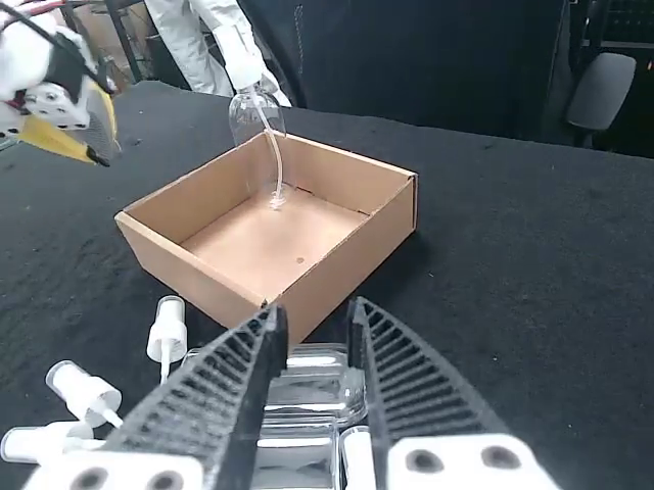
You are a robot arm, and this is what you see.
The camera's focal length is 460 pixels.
point x=314, y=374 depth estimate: 26.1 cm
depth to point x=406, y=191: 33.1 cm
point x=88, y=347 compared to point x=48, y=427, nearer: point x=48, y=427
